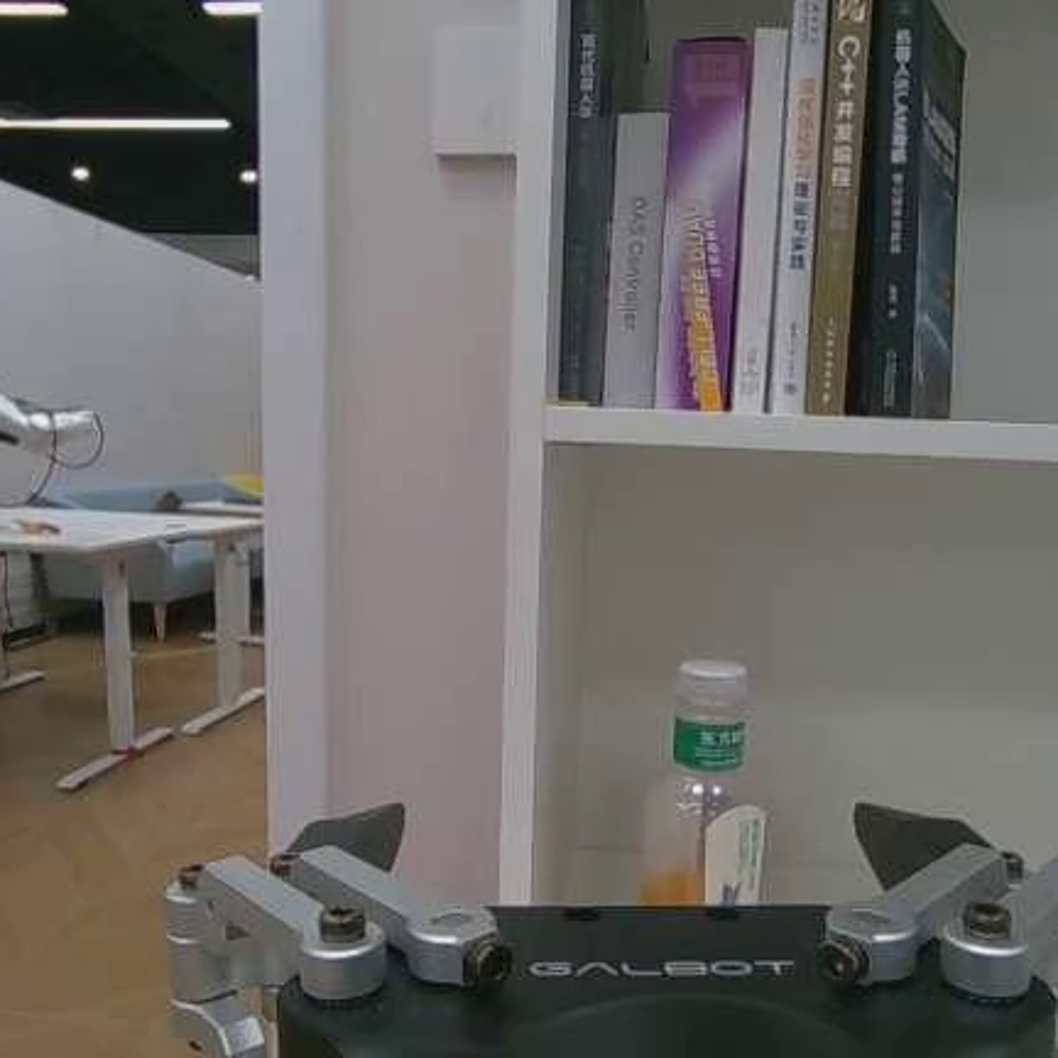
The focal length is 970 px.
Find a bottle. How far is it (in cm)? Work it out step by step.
Position in the image: (701, 789)
Edges: (664, 776), (735, 795)
Size in the image = √((735 - 664)² + (795 - 776)²) = 73 px
True size ≈ 4.2 cm
Depth = focal length · true size / size in the image = 970 · 4.2 / 73 = 55.8 cm
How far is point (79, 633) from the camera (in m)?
5.018
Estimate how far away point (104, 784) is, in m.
2.933
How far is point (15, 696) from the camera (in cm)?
382.5
